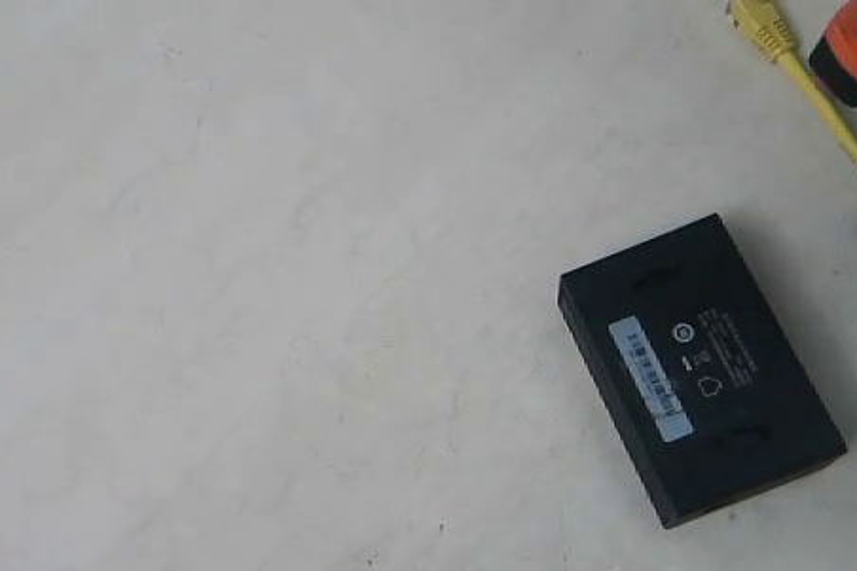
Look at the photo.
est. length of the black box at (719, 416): 0.08 m
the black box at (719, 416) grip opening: 0.05 m
